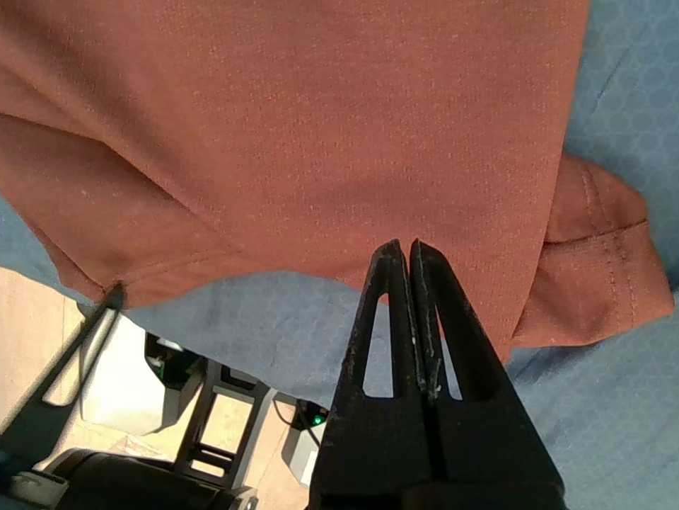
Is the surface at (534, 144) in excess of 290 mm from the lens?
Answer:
No.
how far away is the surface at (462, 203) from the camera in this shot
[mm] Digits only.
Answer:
154
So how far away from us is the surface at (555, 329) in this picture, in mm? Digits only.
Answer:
171
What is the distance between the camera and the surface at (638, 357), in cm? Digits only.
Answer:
20.2
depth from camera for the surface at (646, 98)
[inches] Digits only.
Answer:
6.0
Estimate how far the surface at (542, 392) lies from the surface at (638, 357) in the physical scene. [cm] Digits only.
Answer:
4.8
